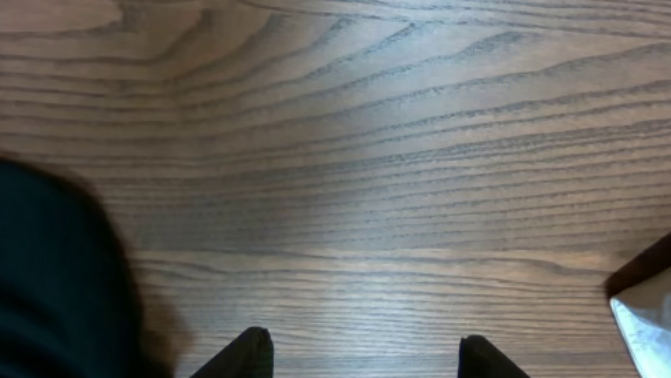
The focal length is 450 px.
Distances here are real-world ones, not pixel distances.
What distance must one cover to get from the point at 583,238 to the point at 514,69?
110mm

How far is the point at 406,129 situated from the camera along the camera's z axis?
0.23m

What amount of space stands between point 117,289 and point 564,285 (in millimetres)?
253

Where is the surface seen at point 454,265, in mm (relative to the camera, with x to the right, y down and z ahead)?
(69, 45, 253)

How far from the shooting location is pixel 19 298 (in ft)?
0.77

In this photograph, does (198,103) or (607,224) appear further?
(607,224)

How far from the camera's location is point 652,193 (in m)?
0.24

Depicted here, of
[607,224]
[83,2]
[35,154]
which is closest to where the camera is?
[83,2]

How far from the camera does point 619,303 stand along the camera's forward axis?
0.25 m

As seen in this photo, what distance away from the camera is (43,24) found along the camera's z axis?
207mm

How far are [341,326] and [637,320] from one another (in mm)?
172

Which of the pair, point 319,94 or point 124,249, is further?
point 124,249

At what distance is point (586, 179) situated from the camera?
0.782 feet

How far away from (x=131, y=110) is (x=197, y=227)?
0.216 feet

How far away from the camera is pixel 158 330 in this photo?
0.854 ft

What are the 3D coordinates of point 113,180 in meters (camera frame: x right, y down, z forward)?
(-0.110, -0.004, 0.231)

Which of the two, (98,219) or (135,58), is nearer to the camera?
(135,58)

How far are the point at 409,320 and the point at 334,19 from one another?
0.17 m

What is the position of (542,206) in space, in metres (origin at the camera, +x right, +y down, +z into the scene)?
(0.117, 0.010, 0.243)

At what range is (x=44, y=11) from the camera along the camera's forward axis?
20.5 cm

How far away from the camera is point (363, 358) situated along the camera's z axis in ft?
0.89

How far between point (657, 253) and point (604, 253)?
0.04 metres

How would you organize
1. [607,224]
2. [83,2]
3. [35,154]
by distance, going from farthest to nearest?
[607,224] > [35,154] > [83,2]
